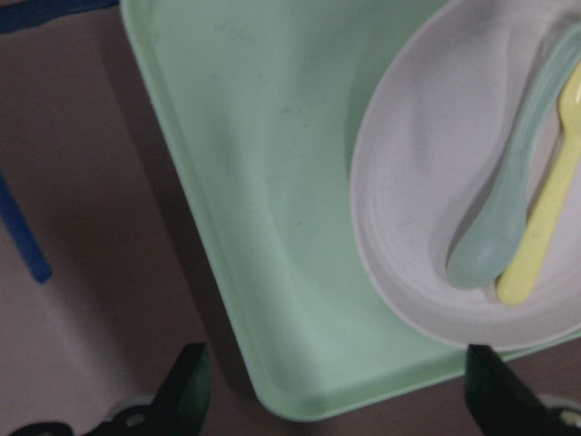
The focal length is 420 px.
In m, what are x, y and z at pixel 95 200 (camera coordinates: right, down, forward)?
(-0.108, -0.011, 0.230)

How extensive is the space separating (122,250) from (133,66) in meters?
0.099

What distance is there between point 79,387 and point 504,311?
268 mm

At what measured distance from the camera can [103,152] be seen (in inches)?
8.83

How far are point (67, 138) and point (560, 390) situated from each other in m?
0.350

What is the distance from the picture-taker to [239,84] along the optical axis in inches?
8.91

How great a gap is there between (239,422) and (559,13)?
0.302m

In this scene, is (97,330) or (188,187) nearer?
(188,187)

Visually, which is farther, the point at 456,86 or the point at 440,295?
the point at 440,295

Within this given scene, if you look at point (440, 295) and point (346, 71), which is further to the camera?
point (440, 295)

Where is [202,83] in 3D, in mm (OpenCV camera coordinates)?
(-48, -73, 225)

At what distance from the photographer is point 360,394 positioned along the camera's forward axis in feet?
0.886

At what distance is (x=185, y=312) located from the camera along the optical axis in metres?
0.248

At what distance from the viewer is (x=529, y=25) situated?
227mm

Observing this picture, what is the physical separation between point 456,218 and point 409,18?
0.382ft

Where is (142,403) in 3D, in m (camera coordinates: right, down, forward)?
(-0.047, 0.057, 0.131)

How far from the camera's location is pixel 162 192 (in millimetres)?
230

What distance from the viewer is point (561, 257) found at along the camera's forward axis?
0.274 metres

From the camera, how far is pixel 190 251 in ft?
0.783

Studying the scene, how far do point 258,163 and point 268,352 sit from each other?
0.391 ft

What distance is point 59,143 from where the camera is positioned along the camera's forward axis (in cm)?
22.2
